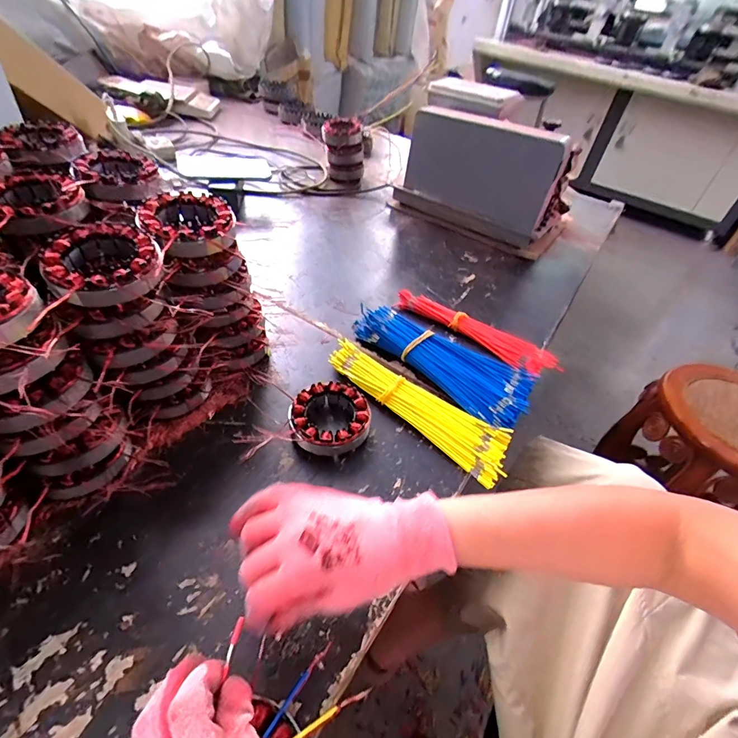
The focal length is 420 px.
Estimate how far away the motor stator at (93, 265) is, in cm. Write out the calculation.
Endpoints: (38, 263), (162, 263)
Real span ≈ 10.6 cm
Apparent span = 162 − 38 = 124 px
Distance = focal length × real span ÷ apparent span = 420 × 10.6 ÷ 124 = 35.9 cm
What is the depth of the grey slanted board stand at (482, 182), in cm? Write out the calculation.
Endpoints: (394, 186), (560, 226)
Real span ≈ 34.5 cm
Apparent span = √((560 − 394)² + (226 − 186)²) = 171 px
Distance = focal length × real span ÷ apparent span = 420 × 34.5 ÷ 171 = 84.7 cm
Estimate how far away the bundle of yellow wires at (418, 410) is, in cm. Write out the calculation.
Endpoints: (338, 342), (505, 473)
Real span ≈ 25.7 cm
Apparent span = √((505 − 338)² + (473 − 342)²) = 212 px
Distance = focal length × real span ÷ apparent span = 420 × 25.7 ÷ 212 = 50.9 cm
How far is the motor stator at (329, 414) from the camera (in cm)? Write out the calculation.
Endpoints: (288, 418), (371, 418)
Real span ≈ 9.2 cm
Apparent span = 371 − 288 = 83 px
Distance = focal length × real span ÷ apparent span = 420 × 9.2 ÷ 83 = 46.6 cm
